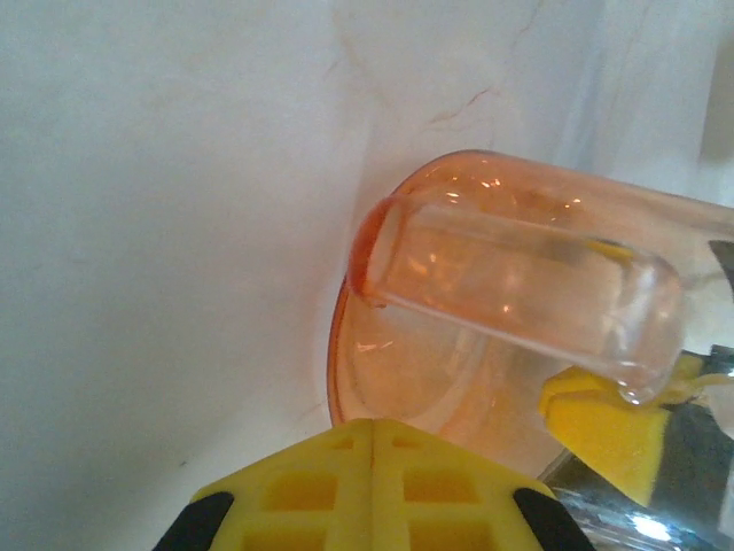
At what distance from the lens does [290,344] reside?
0.347ft

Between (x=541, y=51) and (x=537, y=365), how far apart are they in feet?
0.431

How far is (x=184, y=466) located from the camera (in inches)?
3.56

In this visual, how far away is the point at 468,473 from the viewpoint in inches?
2.73

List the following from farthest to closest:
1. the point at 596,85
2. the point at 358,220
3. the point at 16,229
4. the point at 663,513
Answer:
the point at 596,85, the point at 663,513, the point at 358,220, the point at 16,229

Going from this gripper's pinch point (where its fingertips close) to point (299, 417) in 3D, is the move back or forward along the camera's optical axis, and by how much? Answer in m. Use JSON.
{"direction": "forward", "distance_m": 0.018}

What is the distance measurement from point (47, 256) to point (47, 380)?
2.0 cm

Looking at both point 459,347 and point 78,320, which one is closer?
point 78,320

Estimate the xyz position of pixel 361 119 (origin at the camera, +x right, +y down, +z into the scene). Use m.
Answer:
(-0.001, -0.038, 0.110)

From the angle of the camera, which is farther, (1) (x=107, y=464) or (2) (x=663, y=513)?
(2) (x=663, y=513)

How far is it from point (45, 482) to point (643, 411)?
0.158 metres

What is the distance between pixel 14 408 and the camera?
6.8 centimetres

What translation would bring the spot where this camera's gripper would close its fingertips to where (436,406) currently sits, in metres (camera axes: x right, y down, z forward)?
(0.022, 0.011, 0.062)

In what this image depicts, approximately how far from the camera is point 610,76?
23.6 centimetres

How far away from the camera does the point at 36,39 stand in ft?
0.205

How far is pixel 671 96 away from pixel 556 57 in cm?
22.6

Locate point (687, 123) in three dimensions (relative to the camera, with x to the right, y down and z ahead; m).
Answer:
(0.288, -0.136, 0.402)

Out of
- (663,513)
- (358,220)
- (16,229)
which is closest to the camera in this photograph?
(16,229)

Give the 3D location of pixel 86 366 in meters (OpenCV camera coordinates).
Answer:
(-0.047, 0.015, 0.074)

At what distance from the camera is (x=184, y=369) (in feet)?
0.285

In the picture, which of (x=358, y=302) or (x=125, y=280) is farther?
(x=358, y=302)

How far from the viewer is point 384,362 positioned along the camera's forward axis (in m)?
0.132

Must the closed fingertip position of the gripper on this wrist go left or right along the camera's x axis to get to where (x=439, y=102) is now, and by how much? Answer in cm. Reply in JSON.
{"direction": "right", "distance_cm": 2.0}

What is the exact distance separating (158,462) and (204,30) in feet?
0.264

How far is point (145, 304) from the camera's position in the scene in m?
0.080

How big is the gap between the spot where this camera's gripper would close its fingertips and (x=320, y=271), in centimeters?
4.1

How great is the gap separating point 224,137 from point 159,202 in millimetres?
18
